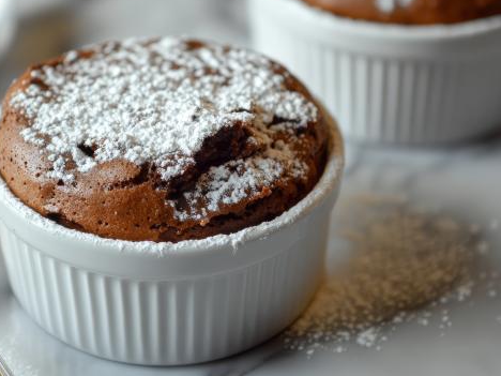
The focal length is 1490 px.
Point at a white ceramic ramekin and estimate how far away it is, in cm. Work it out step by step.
Position in the image: (165, 277)
Edge pixels: (11, 274), (319, 277)
Apparent span = sqrt((319 - 11)^2 + (277 - 274)^2) = 308 px
Physical span: about 7.7 cm
Distance from the camera = focal length * physical span / apparent span = 1490 * 7.7 / 308 = 37.2 cm
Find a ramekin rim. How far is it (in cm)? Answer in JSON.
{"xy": [168, 247], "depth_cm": 35.6}
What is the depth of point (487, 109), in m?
0.46
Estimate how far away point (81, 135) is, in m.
0.37
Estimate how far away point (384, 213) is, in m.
0.43
